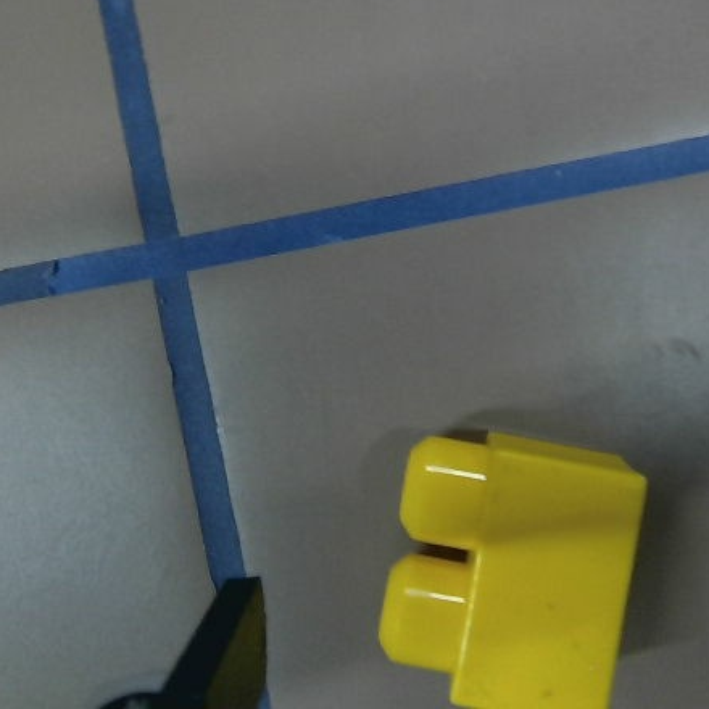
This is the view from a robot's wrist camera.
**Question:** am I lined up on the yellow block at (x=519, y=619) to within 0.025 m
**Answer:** Yes

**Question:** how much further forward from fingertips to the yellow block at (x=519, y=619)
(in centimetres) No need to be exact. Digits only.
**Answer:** 1

